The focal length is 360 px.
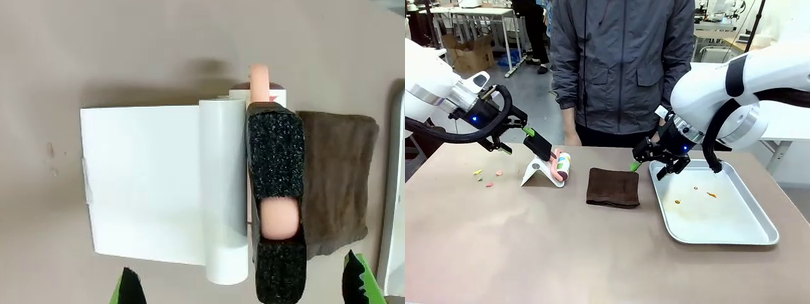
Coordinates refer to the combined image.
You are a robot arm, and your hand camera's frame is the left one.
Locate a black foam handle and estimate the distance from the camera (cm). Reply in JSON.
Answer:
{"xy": [276, 158], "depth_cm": 13.3}

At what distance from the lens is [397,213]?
0.559 meters

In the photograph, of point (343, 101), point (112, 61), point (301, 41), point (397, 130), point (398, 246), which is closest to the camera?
point (112, 61)

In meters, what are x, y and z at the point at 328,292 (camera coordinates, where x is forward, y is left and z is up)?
(0.458, -0.176, -0.194)

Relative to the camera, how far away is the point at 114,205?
239mm

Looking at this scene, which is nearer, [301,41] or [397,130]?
[301,41]

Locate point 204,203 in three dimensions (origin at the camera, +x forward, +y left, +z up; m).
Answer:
(0.206, -0.001, -0.030)

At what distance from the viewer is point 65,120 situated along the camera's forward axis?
0.230 meters

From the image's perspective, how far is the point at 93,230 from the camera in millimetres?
250

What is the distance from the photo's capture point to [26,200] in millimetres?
220

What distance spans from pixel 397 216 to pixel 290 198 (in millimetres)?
532

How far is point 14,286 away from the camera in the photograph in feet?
0.716

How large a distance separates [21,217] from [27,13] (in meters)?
0.133

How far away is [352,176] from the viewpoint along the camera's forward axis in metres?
0.436

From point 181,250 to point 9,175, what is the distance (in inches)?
4.80

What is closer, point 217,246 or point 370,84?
point 217,246

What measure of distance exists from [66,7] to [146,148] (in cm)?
11.0

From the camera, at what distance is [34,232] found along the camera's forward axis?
225 mm
